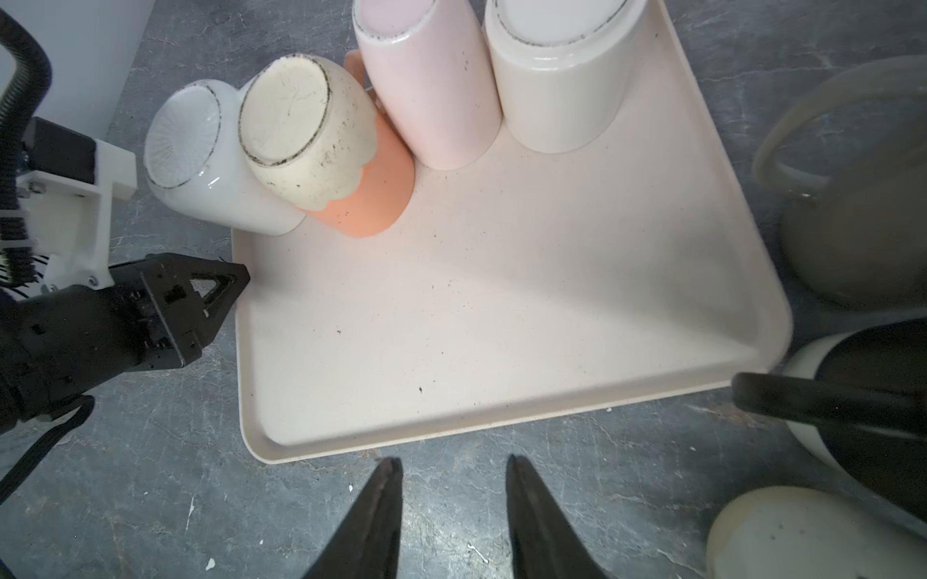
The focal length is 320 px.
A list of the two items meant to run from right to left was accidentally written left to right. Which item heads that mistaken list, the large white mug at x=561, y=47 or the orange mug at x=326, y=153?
The orange mug.
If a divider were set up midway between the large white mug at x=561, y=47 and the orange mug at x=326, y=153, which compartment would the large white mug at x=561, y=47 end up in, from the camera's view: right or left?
Right.
